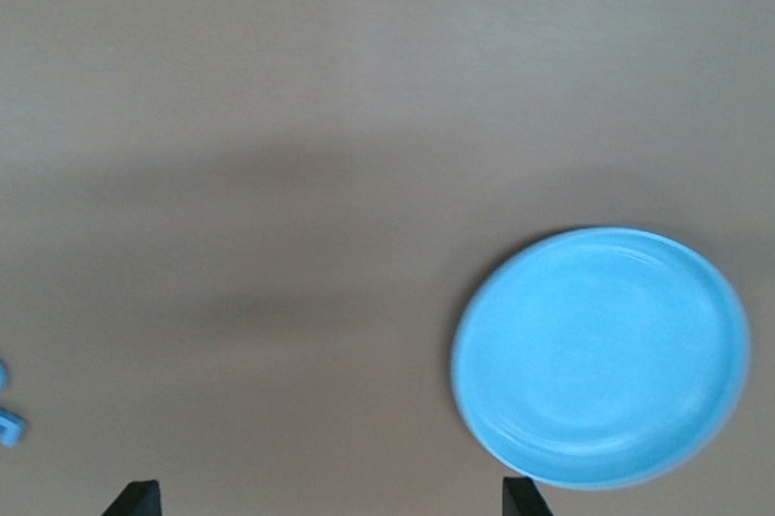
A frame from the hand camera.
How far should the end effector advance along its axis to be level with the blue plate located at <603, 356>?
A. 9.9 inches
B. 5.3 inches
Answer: A.
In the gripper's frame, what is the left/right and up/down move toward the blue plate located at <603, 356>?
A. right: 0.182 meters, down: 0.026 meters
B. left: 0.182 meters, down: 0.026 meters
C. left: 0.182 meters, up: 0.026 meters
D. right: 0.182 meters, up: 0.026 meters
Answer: A.
